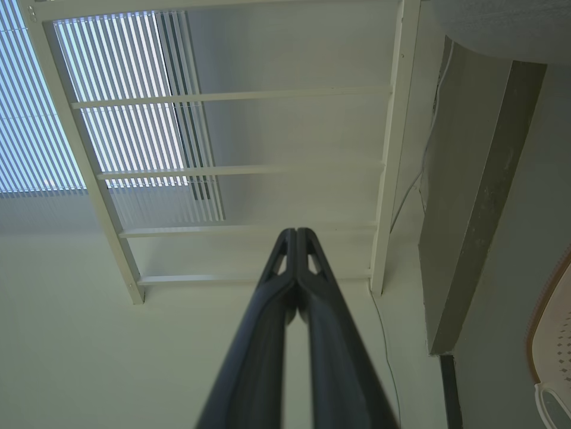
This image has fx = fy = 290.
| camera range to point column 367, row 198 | 107.3 cm |
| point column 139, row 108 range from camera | 79.2 cm |
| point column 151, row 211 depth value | 107.5 cm |
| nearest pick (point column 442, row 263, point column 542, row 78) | point column 542, row 78 |
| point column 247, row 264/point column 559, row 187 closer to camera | point column 559, row 187 |
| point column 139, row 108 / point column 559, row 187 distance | 98.7 cm |
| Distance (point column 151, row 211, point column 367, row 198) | 80.5 cm |
